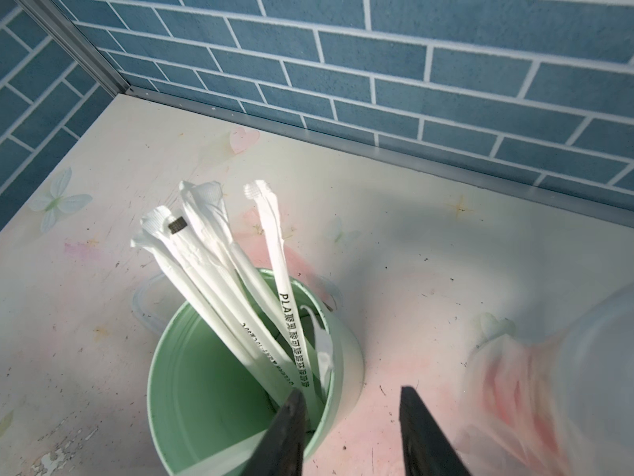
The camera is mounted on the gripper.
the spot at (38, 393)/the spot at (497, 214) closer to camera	spot at (497, 214)
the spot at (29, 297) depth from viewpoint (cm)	41.5
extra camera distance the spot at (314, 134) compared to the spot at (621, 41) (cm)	25.6
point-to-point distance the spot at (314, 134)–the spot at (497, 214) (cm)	28.4
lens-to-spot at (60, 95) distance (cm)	54.6
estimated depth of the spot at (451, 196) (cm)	32.0
